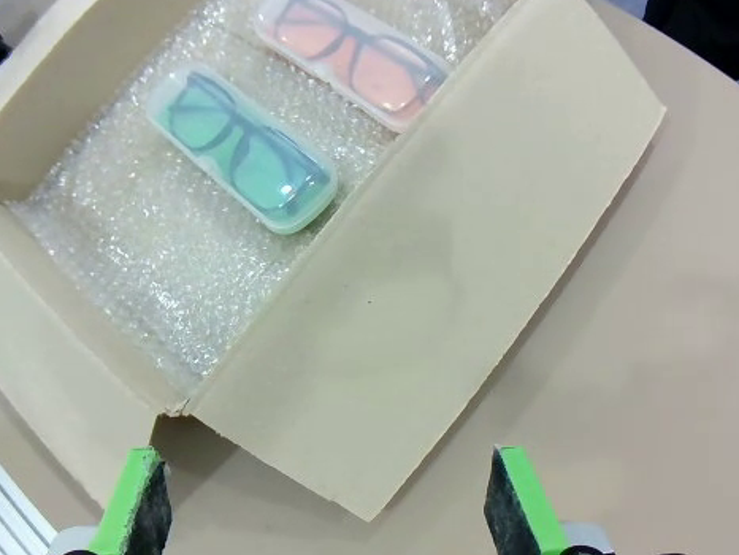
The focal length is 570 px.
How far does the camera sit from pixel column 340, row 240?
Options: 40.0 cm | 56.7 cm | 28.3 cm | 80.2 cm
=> 28.3 cm
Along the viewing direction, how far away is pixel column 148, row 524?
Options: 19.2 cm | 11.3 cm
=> 11.3 cm
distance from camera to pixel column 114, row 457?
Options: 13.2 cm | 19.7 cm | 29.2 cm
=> 29.2 cm
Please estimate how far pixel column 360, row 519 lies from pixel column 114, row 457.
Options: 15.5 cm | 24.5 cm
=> 15.5 cm
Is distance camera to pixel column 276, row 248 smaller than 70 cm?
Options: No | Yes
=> Yes
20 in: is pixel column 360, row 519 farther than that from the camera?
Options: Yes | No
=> No
